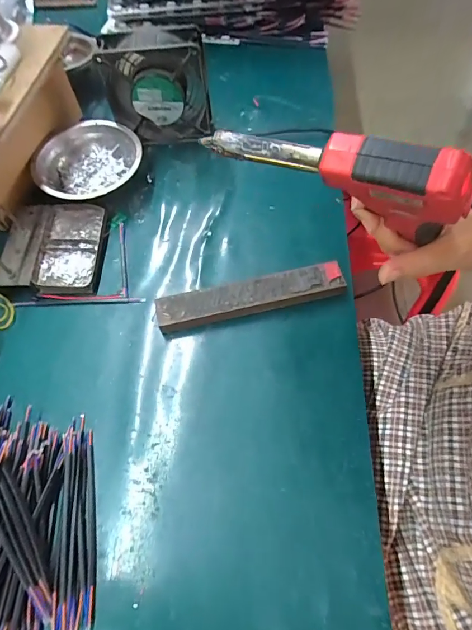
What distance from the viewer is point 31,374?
0.371 metres

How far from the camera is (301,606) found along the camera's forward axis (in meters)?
0.280

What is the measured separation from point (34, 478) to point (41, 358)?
0.392 ft

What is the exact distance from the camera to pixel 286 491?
0.318 meters

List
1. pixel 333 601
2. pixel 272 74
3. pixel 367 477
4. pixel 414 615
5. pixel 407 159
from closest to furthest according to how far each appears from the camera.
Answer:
pixel 407 159, pixel 333 601, pixel 367 477, pixel 414 615, pixel 272 74

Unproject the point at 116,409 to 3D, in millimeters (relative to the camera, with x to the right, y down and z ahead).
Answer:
(-110, 88, 350)

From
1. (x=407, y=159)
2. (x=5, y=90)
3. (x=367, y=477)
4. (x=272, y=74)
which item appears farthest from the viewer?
(x=272, y=74)

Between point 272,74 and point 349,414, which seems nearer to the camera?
point 349,414

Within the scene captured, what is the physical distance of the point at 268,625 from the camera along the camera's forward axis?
27.6cm

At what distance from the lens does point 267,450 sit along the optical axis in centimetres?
33.4

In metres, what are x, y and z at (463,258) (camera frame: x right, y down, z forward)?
(0.163, -0.040, 0.272)

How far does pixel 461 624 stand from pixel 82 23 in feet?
3.195

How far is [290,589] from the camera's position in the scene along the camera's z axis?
286mm

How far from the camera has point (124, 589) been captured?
0.286 m

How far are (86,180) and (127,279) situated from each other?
15.5 centimetres

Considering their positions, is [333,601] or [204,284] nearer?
[333,601]

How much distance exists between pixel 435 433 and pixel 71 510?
33.8cm

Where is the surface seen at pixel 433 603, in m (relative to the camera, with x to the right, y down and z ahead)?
(0.184, 0.269, 0.353)

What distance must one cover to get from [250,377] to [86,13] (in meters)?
0.719

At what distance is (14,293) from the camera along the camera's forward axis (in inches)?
16.00

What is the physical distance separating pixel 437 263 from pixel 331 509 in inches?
8.29

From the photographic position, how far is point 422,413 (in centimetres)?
39.7
